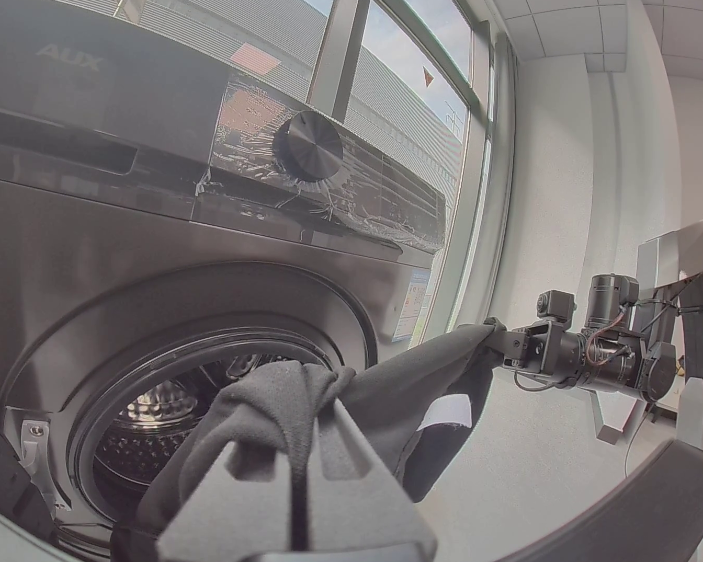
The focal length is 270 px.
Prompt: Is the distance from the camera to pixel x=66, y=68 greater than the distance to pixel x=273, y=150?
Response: no

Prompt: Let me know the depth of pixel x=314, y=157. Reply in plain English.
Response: The depth is 19.9 centimeters.

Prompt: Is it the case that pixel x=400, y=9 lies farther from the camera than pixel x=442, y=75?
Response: no

